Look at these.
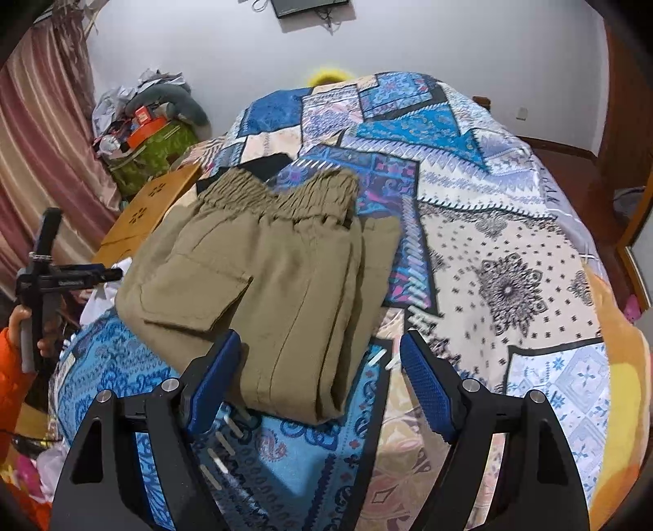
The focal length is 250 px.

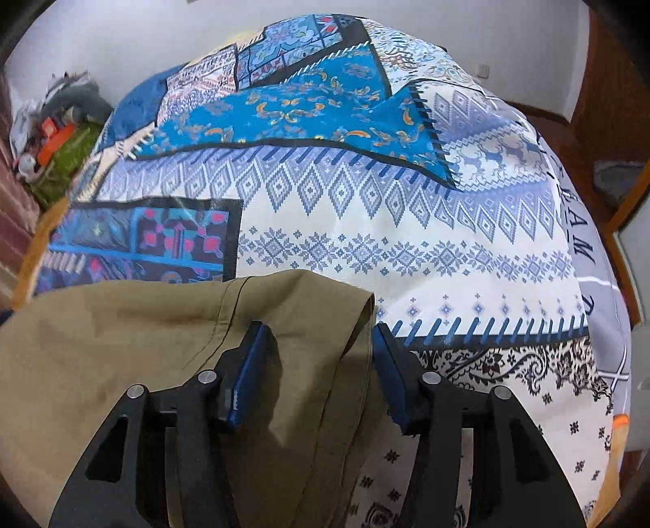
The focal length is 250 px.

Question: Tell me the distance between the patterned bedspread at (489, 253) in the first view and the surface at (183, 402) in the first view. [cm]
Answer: Somewhere around 32.1 centimetres.

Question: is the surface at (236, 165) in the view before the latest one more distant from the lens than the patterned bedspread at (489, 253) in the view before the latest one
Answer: Yep.

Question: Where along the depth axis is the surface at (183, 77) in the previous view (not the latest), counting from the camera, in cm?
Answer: I'd estimate 112.2 centimetres.

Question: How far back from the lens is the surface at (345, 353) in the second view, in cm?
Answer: It's about 10.8 centimetres away.

